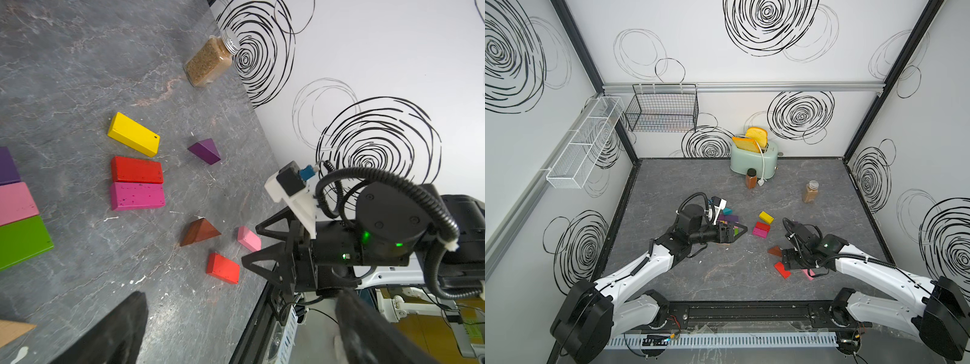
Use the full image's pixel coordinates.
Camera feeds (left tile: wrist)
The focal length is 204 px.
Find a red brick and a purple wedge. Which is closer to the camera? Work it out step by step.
Red brick: pixel (136, 170), depth ≈ 25.6 cm
Purple wedge: pixel (206, 151), depth ≈ 36.6 cm
Compare the depths: 25.6 < 36.6
Closer: red brick
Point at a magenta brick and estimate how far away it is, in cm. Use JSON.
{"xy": [137, 196], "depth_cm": 24.6}
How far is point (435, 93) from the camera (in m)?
0.508
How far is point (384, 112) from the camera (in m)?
0.564
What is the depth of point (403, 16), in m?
0.493
